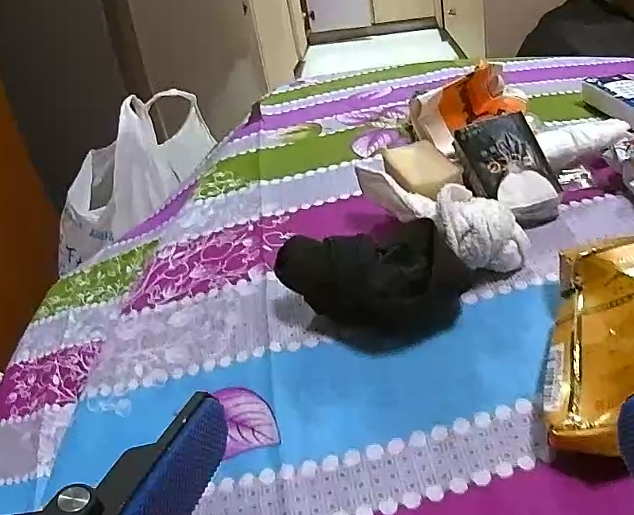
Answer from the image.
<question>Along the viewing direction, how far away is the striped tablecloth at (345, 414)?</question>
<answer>7.5 in from the camera.</answer>
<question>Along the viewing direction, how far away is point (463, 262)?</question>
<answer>8.2 in from the camera.</answer>
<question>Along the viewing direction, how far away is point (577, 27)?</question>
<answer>47.0 in from the camera.</answer>
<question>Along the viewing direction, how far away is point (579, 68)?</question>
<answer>17.5 in from the camera.</answer>
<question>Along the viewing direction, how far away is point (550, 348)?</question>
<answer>7.2 in from the camera.</answer>
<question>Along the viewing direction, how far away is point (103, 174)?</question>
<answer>28.4 in from the camera.</answer>
